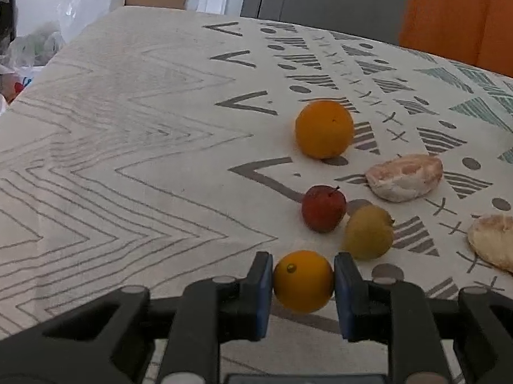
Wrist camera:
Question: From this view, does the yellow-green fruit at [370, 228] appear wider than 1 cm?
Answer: Yes.

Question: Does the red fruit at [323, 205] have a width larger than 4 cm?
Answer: No.

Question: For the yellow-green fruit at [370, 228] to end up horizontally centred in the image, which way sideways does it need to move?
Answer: Left.

